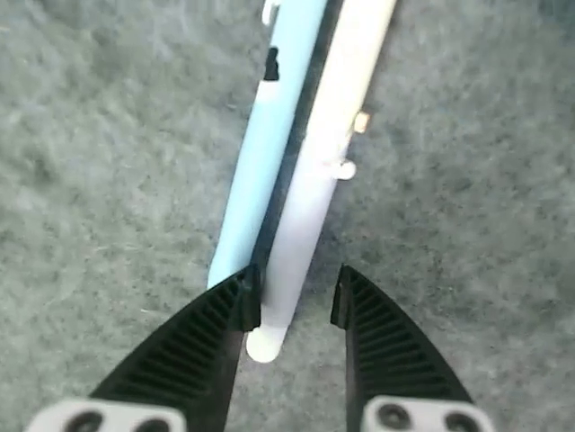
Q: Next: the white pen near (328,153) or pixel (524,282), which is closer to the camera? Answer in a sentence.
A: Measured from the camera, the closer of the white pen near (328,153) and pixel (524,282) is the white pen near (328,153).
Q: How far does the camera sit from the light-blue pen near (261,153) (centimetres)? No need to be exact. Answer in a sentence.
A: Measured from the camera, the light-blue pen near (261,153) is 11cm away.
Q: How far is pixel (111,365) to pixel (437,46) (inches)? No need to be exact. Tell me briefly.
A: The distance of pixel (111,365) from pixel (437,46) is about 6in.
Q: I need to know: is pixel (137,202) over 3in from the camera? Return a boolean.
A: true
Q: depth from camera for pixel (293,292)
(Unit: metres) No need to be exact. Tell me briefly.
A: The range from the camera to pixel (293,292) is 0.12m.
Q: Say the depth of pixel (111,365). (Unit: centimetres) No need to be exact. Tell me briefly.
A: In this image, the depth of pixel (111,365) is roughly 14cm.
